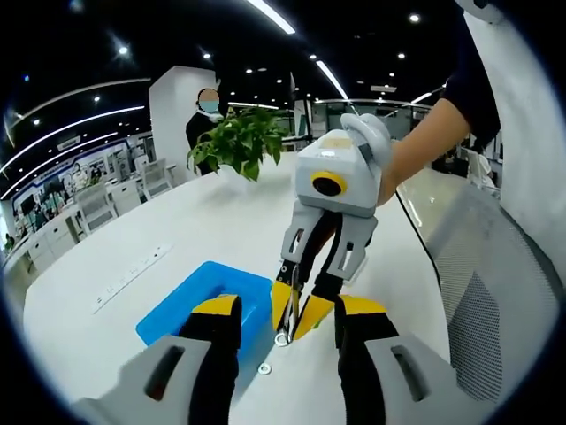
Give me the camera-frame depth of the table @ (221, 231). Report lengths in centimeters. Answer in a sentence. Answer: Seen from the camera, the table @ (221, 231) lies at a depth of 46.7cm.
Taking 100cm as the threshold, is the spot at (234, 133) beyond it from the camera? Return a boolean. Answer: False
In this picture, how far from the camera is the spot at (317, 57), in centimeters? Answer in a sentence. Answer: The z-distance from the camera to the spot at (317, 57) is 293.5cm.
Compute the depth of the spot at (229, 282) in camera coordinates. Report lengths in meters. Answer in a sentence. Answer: Relative to the camera, the spot at (229, 282) sits at a depth of 0.270m.
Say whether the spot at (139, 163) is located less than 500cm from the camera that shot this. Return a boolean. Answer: True
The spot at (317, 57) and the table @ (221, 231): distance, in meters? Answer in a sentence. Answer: The distance of the spot at (317, 57) from the table @ (221, 231) is about 4.250m.
